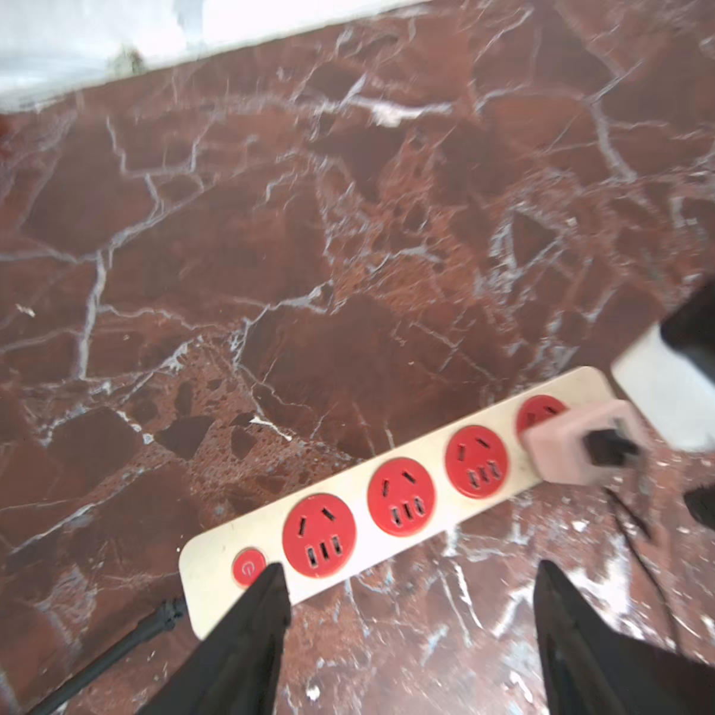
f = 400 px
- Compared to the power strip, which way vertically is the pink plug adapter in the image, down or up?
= up
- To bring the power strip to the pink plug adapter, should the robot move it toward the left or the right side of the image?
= right
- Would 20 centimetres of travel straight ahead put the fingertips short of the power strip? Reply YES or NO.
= NO
